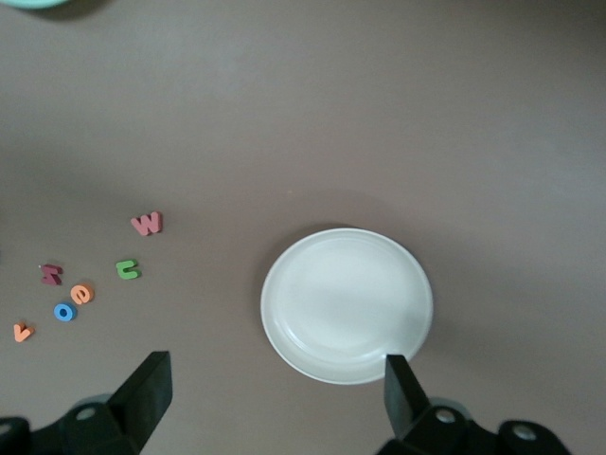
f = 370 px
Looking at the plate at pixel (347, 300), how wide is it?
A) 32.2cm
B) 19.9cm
B) 19.9cm
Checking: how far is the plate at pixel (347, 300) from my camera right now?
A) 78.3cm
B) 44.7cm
B) 44.7cm
